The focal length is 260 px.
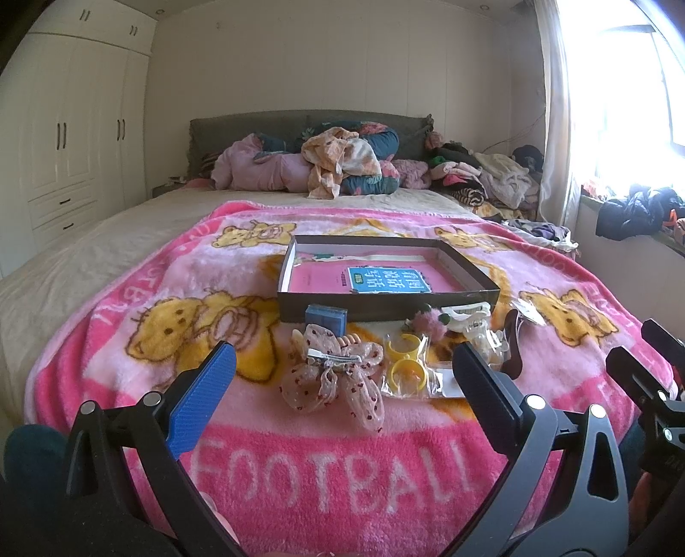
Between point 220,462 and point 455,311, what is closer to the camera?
point 220,462

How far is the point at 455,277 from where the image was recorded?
17.39 inches

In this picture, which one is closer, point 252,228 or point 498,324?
point 498,324

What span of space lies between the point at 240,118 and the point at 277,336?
227.3 cm

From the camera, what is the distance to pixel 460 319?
0.933ft

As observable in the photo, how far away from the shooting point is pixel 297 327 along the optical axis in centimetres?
30.0

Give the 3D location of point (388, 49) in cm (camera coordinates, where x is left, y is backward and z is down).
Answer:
(-43.1, -173.6, -203.3)

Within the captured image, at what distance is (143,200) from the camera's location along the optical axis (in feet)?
7.114

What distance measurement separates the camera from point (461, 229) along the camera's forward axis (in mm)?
749

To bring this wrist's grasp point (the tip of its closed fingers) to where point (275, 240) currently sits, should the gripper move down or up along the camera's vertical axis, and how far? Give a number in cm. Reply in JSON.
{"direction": "up", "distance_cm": 10.6}

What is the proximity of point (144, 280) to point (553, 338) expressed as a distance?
0.650 meters

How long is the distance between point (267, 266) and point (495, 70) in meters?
2.917

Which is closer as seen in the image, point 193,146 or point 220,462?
point 220,462

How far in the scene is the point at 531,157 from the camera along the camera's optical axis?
163.6 centimetres

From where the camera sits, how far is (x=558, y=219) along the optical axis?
1390mm

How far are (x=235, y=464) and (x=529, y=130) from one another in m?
2.675

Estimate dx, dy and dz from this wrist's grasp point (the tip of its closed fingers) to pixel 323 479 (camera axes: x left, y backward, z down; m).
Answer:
(0.013, -0.016, 0.114)

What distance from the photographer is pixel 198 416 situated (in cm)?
6.9

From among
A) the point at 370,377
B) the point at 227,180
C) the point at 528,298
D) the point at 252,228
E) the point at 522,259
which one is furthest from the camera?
the point at 227,180

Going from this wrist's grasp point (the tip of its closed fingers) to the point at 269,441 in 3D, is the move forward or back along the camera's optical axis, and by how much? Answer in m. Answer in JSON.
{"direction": "forward", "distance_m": 0.040}

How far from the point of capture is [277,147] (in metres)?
1.810

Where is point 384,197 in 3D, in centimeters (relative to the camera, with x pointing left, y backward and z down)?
(-21.6, -129.3, -38.0)

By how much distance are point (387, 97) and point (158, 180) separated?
242.5 centimetres

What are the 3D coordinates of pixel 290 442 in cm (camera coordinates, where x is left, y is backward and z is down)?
(4.0, -17.1, 13.2)

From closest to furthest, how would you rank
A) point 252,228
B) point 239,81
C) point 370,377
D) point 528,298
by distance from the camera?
1. point 370,377
2. point 528,298
3. point 252,228
4. point 239,81

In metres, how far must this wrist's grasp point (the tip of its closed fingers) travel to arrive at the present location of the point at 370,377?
0.124

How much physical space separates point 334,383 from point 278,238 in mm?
446
